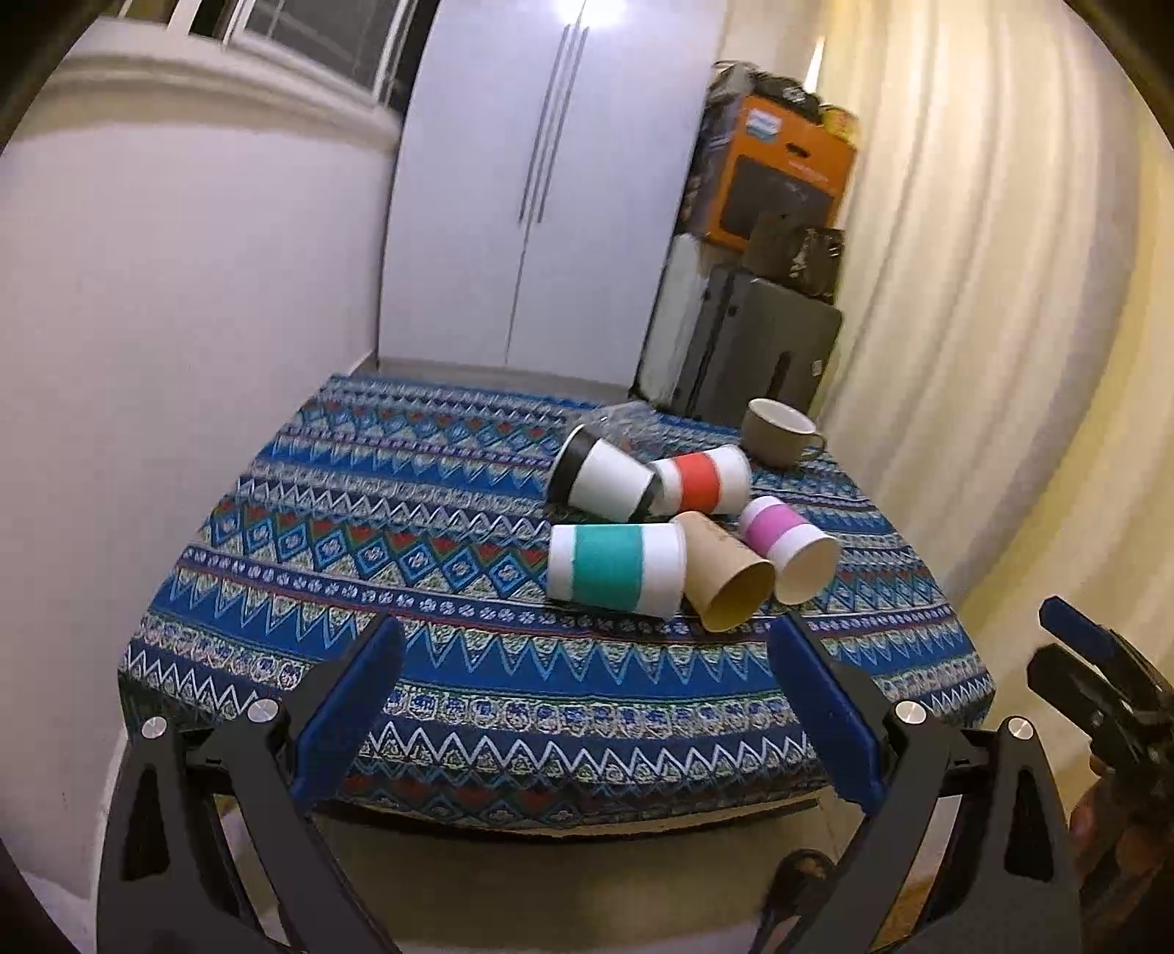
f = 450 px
Question: Suppose the fingers open to 10 cm. Is the teal-banded cup at <629, 568> too wide to slip between them?
Answer: No

Question: How do I get the teal-banded cup at <629, 568> to the location of the brown cup at <727, 577>? Answer in camera directions: left/right, up/down, forward/back. [centimeters] A rough figure will do. Count right and up and forward as positive.
Answer: [+7, -1, +0]

